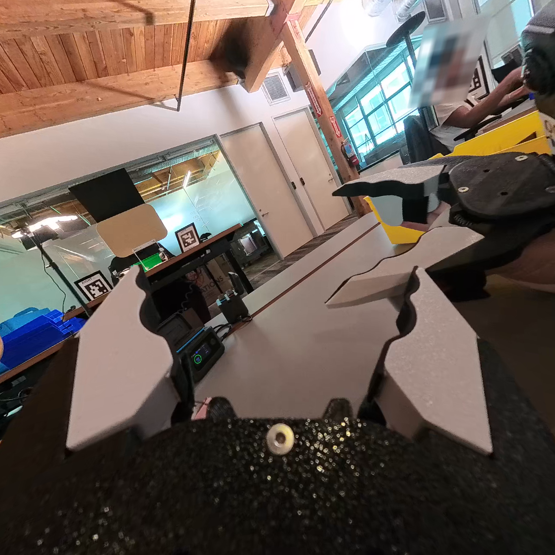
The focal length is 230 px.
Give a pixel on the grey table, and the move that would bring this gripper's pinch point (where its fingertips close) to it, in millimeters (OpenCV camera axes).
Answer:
(288, 354), offset (13, 109, 133)

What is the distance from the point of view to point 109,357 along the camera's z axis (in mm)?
71

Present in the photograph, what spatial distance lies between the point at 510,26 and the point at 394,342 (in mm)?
6158

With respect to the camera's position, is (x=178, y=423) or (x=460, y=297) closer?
(x=460, y=297)

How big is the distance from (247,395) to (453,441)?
228mm

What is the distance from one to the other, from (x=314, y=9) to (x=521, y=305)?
5.751m

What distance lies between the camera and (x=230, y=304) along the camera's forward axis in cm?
47.5

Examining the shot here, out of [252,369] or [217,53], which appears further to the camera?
[217,53]

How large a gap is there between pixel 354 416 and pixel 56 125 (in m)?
4.471

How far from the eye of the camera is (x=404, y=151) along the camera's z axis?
4095 mm

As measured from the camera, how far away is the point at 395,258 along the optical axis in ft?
0.509

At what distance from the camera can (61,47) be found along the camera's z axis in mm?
2545

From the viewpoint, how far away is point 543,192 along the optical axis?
0.446ft

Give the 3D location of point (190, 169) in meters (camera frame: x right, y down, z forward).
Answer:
(-1.470, -1.833, 3.954)

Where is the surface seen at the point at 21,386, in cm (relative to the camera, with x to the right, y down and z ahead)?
(-134.7, 57.4, 122.7)

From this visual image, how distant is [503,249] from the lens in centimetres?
13.0

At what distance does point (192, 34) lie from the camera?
326.1 centimetres

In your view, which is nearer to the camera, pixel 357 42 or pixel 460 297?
pixel 460 297
